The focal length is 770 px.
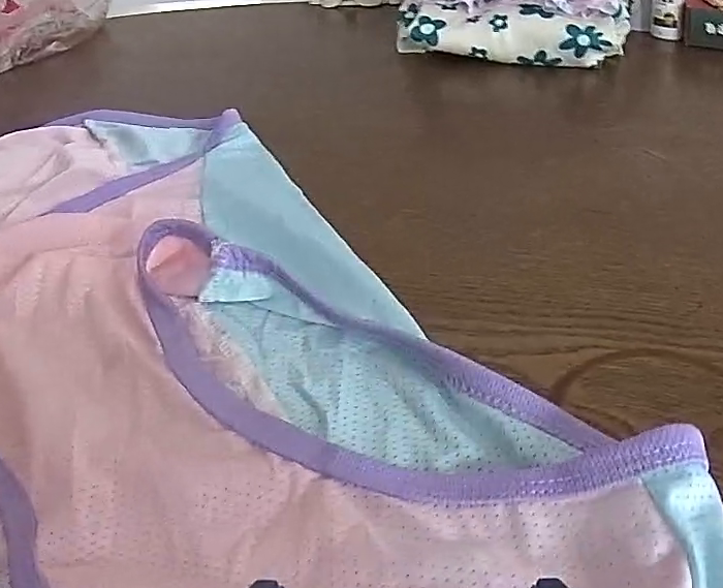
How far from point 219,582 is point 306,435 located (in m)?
0.054

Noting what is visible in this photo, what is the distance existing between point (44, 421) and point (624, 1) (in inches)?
18.63

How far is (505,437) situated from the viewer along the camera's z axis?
0.708 feet

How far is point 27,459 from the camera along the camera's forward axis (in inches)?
9.10

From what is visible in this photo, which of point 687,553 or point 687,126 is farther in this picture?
point 687,126

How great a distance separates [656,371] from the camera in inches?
9.58

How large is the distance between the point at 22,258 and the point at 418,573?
26.1 centimetres

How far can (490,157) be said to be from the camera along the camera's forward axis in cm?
39.6

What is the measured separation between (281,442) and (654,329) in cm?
13.9

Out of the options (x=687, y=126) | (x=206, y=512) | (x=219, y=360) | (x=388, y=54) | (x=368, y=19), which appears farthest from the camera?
(x=368, y=19)

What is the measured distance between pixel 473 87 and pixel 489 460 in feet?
1.121

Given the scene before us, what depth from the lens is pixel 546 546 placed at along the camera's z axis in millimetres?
185

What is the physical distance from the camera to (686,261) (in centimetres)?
30.0

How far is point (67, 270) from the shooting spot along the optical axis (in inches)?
13.06

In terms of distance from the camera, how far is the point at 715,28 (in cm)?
57.0

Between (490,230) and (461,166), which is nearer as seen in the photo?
(490,230)

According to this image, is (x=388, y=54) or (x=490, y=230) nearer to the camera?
(x=490, y=230)

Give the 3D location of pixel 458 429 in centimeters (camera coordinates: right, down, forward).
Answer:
(2.8, 3.9, 22.2)

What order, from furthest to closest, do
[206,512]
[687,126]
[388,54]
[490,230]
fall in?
[388,54] → [687,126] → [490,230] → [206,512]

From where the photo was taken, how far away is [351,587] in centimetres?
17.7

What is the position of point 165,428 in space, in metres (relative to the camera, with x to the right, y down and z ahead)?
(-0.063, 0.041, 0.237)

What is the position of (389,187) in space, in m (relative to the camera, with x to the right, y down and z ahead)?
(0.013, -0.052, 0.374)

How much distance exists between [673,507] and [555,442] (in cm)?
4.3
